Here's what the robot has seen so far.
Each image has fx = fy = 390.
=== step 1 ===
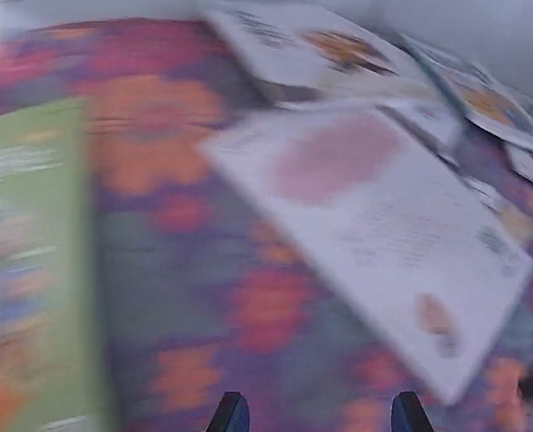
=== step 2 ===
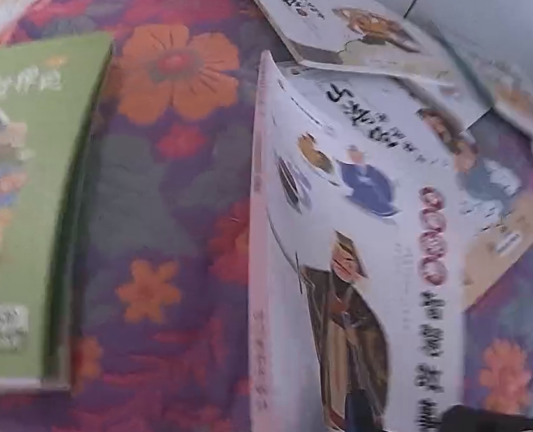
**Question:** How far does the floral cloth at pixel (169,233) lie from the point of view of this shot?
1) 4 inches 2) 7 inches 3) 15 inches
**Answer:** 2

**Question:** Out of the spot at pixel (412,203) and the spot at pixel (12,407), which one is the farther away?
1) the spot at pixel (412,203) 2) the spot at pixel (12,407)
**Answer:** 1

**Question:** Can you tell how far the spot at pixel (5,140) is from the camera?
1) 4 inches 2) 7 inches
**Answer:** 2

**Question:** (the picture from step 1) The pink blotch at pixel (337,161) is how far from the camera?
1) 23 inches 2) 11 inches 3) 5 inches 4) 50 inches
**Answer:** 2

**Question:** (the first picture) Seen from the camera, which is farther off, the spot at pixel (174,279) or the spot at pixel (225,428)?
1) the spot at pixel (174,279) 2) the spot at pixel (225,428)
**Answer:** 1

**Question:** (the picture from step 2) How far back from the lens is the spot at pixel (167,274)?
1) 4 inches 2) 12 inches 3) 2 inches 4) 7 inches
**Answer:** 4

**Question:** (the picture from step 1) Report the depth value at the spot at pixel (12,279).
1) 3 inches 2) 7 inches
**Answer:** 2

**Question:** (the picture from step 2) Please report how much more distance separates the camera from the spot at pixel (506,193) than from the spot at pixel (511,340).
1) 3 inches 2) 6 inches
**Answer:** 1

